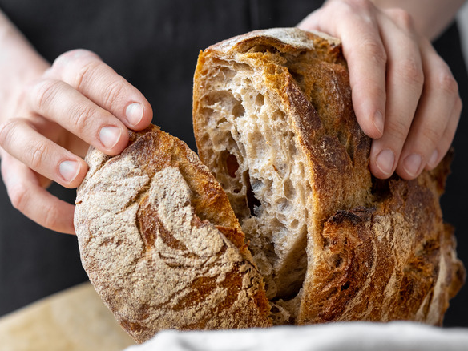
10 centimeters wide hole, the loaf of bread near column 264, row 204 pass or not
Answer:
no
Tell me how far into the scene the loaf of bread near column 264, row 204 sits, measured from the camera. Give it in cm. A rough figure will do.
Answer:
about 48 centimeters
